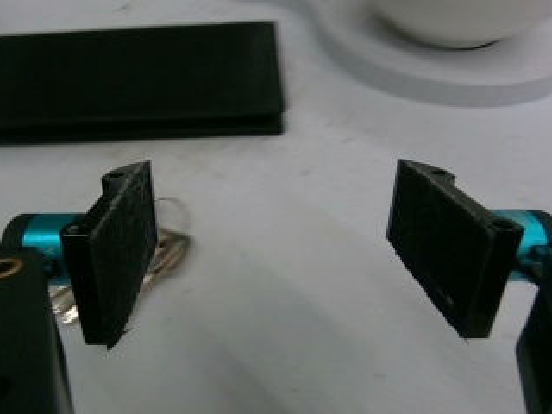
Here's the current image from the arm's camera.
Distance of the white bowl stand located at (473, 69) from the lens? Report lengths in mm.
220 mm.
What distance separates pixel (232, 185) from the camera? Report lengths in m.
Roughly 0.18 m.
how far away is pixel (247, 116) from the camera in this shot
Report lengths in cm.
20 cm.
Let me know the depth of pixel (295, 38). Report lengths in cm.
That's 26 cm.
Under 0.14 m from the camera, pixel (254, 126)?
no
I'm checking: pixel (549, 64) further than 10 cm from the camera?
yes
